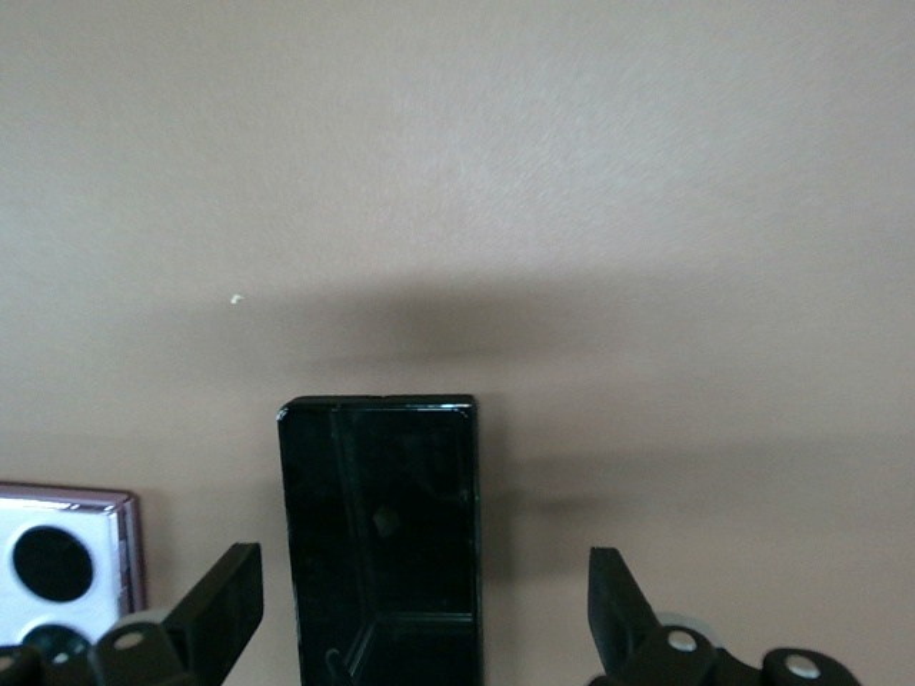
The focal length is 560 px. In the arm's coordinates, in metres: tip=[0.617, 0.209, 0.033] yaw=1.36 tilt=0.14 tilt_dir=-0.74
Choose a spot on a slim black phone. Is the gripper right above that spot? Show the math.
Slim black phone: at (379, 470)
Going straight down, the gripper lands at: (438, 510)
Gap right in the image ≈ -0.019 m
Gap up in the image ≈ 0.014 m
Image right, in the arm's axes = (cos(yaw), sin(yaw)) = (cos(1.36), sin(1.36)) = (0.209, 0.978)
Image up, in the arm's axes = (-sin(yaw), cos(yaw)) = (-0.978, 0.209)
Move = gap right × image right + gap up × image up = -0.019 × (0.209, 0.978) + 0.014 × (-0.978, 0.209) = (-0.018, -0.016) m
New position = tip + move = (0.617, 0.209) + (-0.018, -0.016) = (0.599, 0.193) m
Distance to move = √((-0.018)² + (-0.016)²) = 0.024 m
Lined up (within 0.02 m)? 0.024 ≥ 0.02, so no
